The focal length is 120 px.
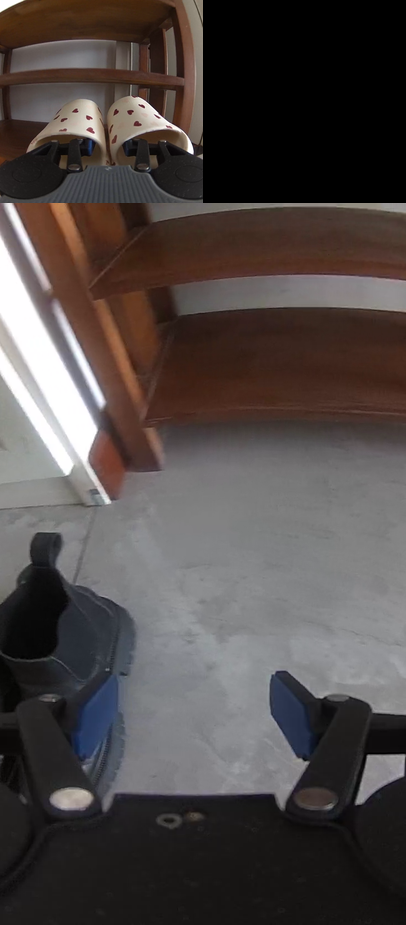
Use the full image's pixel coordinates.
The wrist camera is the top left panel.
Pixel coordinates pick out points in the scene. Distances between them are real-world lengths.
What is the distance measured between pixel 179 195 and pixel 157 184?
1.3 cm

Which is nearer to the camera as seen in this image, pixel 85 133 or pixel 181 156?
pixel 181 156

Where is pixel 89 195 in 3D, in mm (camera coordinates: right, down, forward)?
(-6, 38, 37)

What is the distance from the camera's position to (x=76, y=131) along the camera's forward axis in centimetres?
10.4

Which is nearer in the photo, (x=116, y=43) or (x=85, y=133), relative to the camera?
(x=85, y=133)

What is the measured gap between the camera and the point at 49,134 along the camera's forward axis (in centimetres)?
10.3

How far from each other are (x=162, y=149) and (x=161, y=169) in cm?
2.3

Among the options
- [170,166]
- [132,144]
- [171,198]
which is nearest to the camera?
[171,198]

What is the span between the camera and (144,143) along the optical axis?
8.2cm

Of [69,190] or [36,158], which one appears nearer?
[69,190]

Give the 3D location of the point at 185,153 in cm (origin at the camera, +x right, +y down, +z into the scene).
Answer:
(5.8, 3.6, 6.0)

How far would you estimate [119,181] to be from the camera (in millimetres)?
45

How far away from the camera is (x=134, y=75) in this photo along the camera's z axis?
0.196 metres

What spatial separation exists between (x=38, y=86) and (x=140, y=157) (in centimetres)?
50.2

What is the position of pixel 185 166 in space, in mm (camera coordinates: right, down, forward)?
(47, 37, 46)

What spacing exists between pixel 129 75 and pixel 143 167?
16.6 cm

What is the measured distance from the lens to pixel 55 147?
7.7cm

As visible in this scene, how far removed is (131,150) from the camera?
0.286 ft

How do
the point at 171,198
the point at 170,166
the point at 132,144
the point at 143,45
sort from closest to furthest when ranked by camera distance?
the point at 171,198 → the point at 170,166 → the point at 132,144 → the point at 143,45

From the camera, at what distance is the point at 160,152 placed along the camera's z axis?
71 mm

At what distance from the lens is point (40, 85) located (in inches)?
17.86

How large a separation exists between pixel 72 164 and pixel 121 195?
35 millimetres
